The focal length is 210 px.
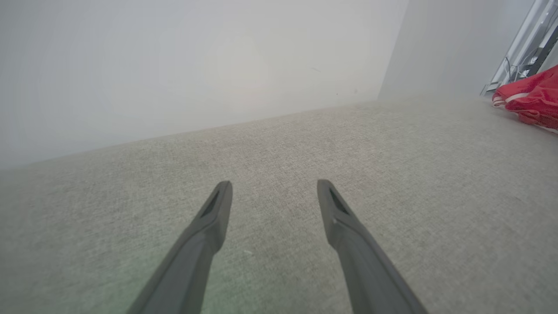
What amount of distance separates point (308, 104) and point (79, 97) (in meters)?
0.396

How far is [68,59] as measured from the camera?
245 mm

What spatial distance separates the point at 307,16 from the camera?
0.382 m

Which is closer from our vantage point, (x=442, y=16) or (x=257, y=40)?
(x=257, y=40)

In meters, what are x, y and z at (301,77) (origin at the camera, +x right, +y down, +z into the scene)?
(0.051, -0.147, 0.439)

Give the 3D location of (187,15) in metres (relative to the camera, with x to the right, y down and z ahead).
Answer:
(-0.123, -0.185, 0.289)

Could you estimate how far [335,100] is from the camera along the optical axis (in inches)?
20.50

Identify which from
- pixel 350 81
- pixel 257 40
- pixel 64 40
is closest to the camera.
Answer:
pixel 64 40

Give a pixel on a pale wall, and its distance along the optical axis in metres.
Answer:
(196,66), 0.325 metres

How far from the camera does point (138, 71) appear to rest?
0.952 ft

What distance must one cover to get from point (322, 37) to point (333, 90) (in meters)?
0.125

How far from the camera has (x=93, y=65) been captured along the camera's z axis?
261mm

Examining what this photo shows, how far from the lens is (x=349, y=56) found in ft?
1.574

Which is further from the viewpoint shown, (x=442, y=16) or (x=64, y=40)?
(x=442, y=16)

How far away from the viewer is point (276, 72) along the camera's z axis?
0.404 m

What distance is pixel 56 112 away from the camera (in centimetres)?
26.2

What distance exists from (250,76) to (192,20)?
12.3 cm

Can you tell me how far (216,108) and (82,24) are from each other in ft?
0.651
